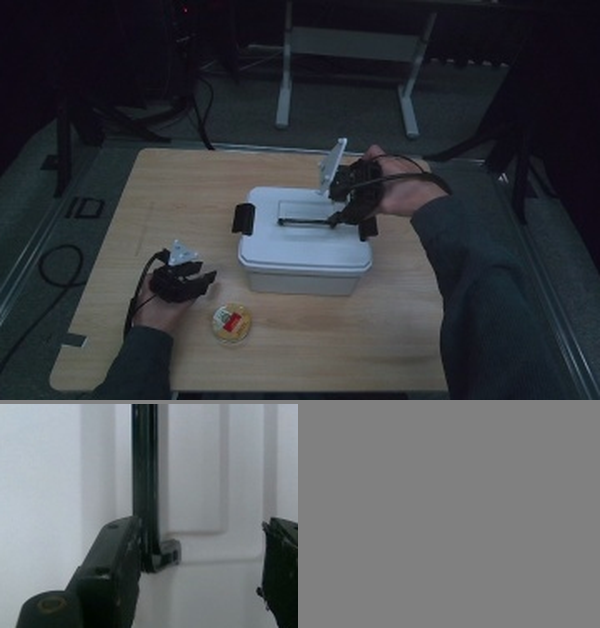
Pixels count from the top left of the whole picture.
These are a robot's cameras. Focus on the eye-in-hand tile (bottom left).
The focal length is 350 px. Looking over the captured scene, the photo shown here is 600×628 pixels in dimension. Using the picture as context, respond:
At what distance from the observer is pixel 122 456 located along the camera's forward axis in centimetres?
15.9

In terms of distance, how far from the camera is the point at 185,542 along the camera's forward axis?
0.169 m

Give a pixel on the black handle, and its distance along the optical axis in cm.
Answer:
(146, 458), 15.0 cm

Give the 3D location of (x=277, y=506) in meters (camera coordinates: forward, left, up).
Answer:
(0.177, -0.066, 0.005)

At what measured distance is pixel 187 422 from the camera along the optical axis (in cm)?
16.7

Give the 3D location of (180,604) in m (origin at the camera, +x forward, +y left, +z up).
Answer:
(0.164, -0.015, -0.042)

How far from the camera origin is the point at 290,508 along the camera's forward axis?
7.03 inches

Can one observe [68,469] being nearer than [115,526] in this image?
No

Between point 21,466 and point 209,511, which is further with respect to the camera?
point 209,511

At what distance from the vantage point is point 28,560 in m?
0.150

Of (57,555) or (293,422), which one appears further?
(293,422)

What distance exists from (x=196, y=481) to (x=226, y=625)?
0.072 metres

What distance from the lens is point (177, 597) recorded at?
0.164m

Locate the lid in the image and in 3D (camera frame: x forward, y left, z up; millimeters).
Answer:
(26,498), at (149, 51, 7)

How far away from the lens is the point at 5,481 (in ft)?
0.484

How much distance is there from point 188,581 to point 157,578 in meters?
0.015

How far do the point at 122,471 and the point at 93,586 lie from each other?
92 mm

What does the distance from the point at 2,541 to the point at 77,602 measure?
0.090m

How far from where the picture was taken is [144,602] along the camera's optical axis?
0.527 ft
